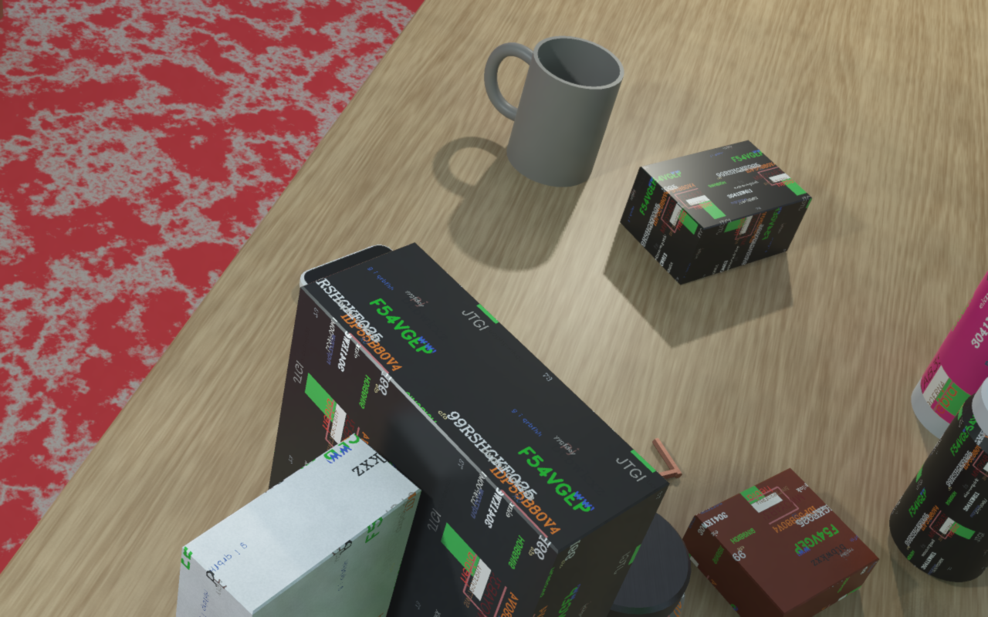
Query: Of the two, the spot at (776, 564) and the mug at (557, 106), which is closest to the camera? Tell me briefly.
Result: the spot at (776, 564)
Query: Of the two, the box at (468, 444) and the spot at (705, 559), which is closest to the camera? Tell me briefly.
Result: the box at (468, 444)
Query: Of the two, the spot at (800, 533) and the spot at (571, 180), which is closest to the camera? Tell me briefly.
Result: the spot at (800, 533)
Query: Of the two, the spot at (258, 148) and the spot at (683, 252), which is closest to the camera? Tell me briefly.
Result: the spot at (683, 252)
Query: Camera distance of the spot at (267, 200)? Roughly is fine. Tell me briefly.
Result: About 2012 mm from the camera.
